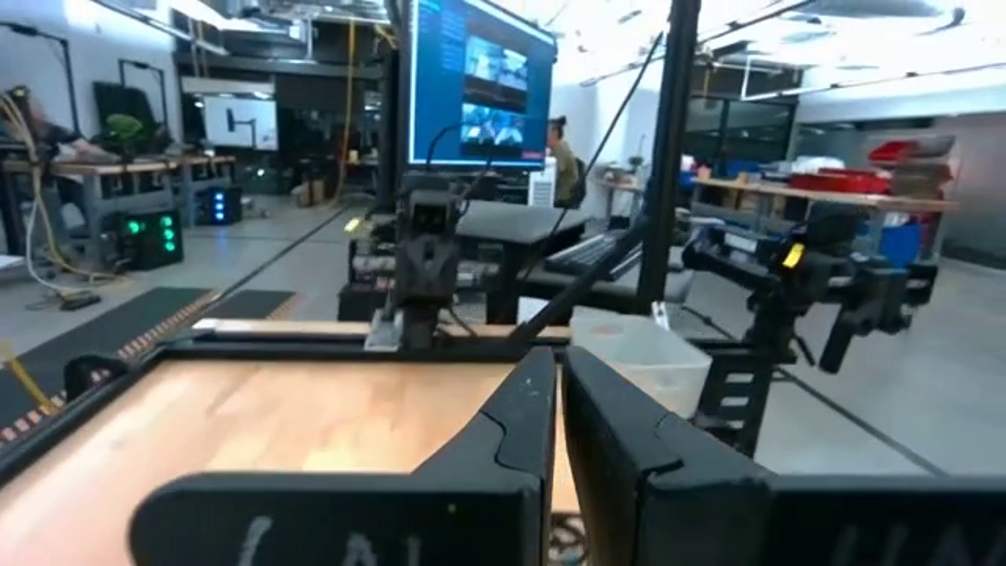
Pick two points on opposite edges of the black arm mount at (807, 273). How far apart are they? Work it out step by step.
Physical size ≈ 26.0 cm
Endpoints: (762, 350), (843, 214)
Apparent size = sqrt((843 - 762)^2 + (350 - 214)^2) = 158 px
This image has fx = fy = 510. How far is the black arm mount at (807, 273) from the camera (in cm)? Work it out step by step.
Depth = focal length * physical size / apparent size = 510 * 26.0 / 158 = 83.9 cm
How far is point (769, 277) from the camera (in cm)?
84.8
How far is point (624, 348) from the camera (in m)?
0.813
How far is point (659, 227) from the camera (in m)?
0.798
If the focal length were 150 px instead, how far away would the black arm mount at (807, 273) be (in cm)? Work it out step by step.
Depth = focal length * physical size / apparent size = 150 * 26.0 / 158 = 24.7 cm
